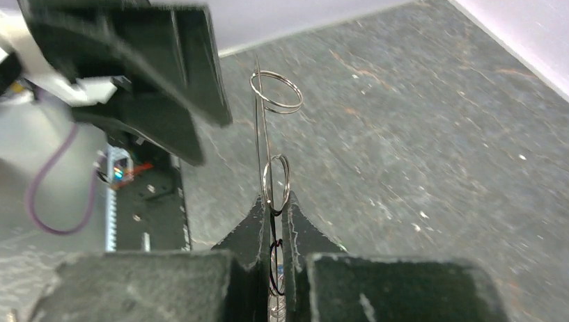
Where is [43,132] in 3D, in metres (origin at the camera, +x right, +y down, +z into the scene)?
(-0.499, -0.059, 0.613)

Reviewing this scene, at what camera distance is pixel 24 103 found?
0.668 metres

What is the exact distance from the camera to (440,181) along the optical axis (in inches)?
18.94

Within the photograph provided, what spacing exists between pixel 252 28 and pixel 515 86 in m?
0.587

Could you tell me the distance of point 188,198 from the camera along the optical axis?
1.653ft

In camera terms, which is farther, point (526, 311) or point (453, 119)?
point (453, 119)

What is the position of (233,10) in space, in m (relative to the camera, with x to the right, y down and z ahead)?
(-0.121, -0.357, 0.714)

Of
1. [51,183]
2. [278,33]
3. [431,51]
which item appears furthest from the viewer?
[278,33]

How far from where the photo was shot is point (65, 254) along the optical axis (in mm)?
464

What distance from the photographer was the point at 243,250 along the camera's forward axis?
0.256 ft

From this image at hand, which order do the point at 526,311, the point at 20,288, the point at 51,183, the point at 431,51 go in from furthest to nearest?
1. the point at 431,51
2. the point at 51,183
3. the point at 20,288
4. the point at 526,311

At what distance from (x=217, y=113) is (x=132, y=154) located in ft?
1.227

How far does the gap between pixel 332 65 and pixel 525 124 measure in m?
0.368

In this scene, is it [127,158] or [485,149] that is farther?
[127,158]

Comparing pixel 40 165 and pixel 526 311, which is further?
pixel 40 165

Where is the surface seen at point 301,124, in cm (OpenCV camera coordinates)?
(3.3, -6.9, 56.9)

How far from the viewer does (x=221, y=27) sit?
2.417 ft

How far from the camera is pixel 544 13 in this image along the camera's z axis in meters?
0.570

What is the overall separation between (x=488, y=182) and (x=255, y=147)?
0.386 m

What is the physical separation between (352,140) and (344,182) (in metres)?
0.087

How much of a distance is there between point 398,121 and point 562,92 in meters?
0.309

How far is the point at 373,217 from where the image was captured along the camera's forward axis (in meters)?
0.458

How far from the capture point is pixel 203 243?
45.9 centimetres
